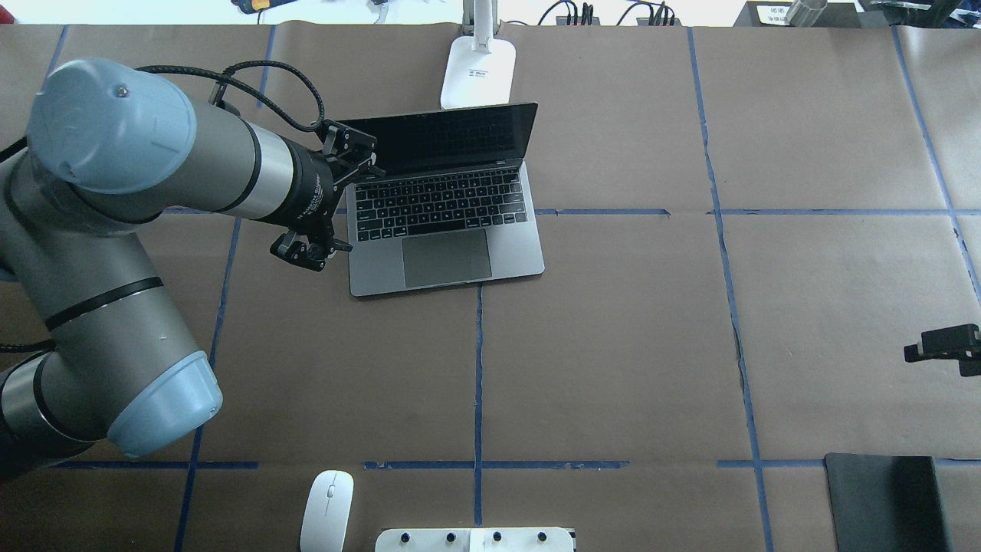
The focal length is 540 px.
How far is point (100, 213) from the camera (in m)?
0.354
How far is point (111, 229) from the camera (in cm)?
35.9
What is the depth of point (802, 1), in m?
1.075
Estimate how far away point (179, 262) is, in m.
0.858
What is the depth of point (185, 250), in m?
0.864
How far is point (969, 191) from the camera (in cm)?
92.0
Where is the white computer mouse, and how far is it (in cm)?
(327, 514), 70.6 cm
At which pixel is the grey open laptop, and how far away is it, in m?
(434, 198), 0.895 m
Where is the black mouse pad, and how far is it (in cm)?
(879, 503), 74.5 cm
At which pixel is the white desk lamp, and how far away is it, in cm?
(479, 69), 97.0 cm
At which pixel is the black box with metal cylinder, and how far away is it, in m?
(799, 14), 1.077 m
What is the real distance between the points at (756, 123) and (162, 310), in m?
0.969
